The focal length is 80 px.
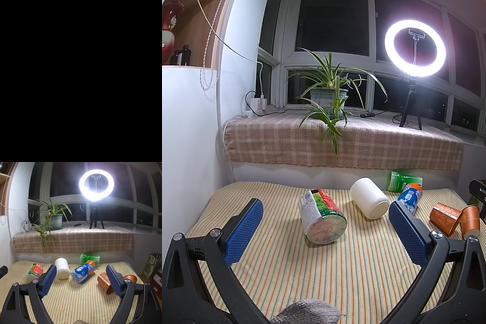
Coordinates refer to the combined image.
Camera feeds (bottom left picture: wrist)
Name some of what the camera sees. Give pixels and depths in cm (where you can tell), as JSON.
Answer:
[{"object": "orange paper cups", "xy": [104, 282], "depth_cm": 25.3}, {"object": "potted plant", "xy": [53, 218]}, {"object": "blue bottle", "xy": [84, 272], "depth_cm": 31.4}, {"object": "white cup", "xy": [63, 270], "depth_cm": 31.6}, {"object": "ring light", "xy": [96, 185]}]

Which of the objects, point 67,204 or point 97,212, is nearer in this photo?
point 97,212

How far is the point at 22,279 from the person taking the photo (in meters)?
0.290

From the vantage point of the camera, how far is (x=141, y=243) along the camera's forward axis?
45.6 cm

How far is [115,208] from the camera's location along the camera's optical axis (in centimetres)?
109.1

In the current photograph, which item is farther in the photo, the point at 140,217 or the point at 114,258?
the point at 140,217

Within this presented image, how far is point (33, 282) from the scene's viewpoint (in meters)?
0.065

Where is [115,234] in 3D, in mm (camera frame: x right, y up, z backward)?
(210, 50, -436)

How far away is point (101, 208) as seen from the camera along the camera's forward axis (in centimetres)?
109.8

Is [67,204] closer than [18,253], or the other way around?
[18,253]

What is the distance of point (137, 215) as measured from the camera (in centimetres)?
108.1

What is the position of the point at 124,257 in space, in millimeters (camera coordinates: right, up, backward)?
(326, -107, -495)

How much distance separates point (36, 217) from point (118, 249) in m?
1.118

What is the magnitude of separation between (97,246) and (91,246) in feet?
0.140

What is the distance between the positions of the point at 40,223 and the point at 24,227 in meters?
0.498

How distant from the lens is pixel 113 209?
1099mm

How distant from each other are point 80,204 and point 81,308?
47.60 inches

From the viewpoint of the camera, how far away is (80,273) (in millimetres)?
303
